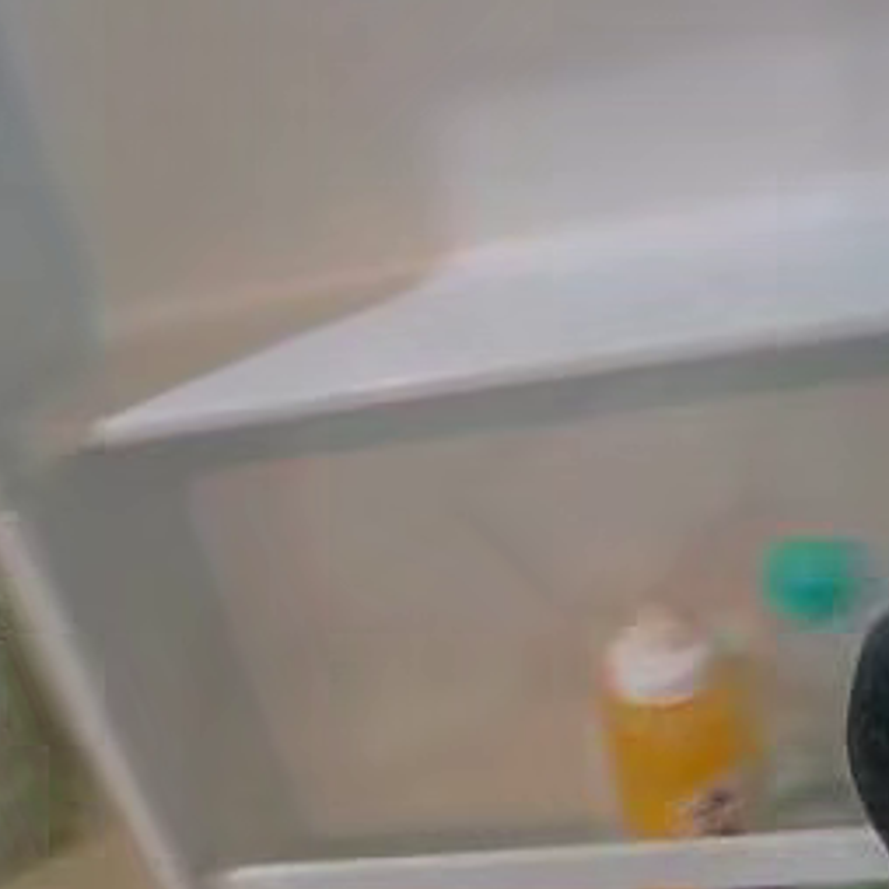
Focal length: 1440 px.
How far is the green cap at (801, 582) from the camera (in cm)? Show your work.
Actual span: about 3.4 cm
Endpoints: (764, 582), (862, 582)
Apparent span = 862 - 764 = 98 px
Distance from the camera = focal length * actual span / apparent span = 1440 * 3.4 / 98 = 50.0 cm
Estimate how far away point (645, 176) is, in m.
0.462
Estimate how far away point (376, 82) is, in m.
0.457
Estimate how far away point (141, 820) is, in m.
0.571
